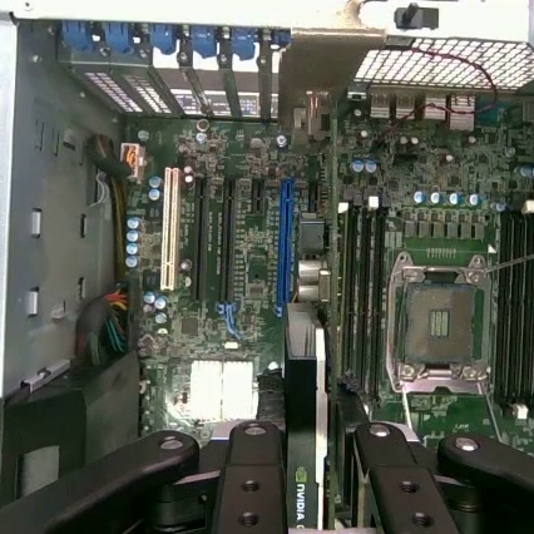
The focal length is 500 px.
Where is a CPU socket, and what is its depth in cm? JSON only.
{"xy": [438, 308], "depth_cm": 36.3}
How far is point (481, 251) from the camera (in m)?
0.37
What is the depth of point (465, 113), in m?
0.34
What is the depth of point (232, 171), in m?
0.36
